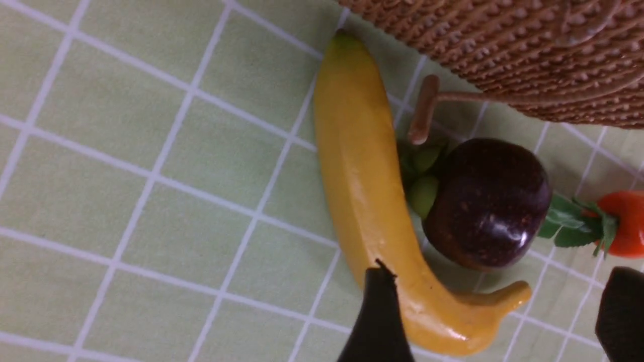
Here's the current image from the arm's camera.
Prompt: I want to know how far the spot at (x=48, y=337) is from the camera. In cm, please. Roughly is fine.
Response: approx. 18 cm

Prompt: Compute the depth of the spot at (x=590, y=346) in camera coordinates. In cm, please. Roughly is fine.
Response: approx. 32 cm

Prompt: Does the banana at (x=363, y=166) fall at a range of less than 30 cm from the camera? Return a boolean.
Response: true

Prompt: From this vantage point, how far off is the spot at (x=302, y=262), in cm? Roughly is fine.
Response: approx. 22 cm

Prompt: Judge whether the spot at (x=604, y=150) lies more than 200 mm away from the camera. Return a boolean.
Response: true

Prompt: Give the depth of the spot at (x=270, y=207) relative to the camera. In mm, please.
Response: approx. 208 mm

